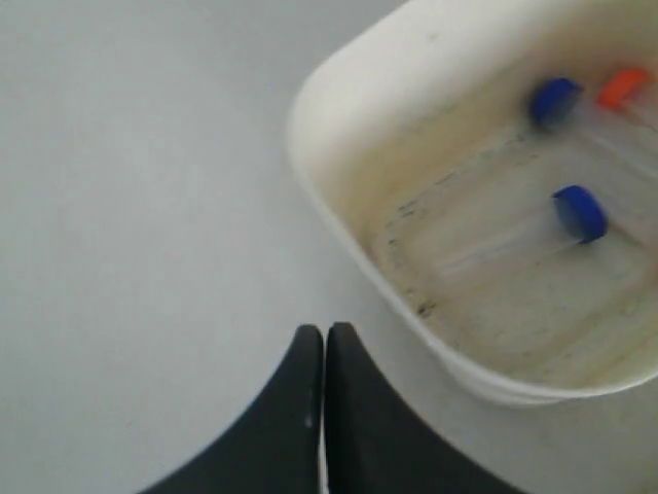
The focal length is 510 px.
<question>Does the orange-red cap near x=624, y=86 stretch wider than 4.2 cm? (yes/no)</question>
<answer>no</answer>
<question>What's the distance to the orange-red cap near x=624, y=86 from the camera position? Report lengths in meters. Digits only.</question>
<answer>0.342</answer>
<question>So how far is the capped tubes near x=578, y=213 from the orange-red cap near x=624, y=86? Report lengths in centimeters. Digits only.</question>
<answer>10.2</answer>
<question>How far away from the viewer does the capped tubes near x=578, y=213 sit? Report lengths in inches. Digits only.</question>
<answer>12.2</answer>
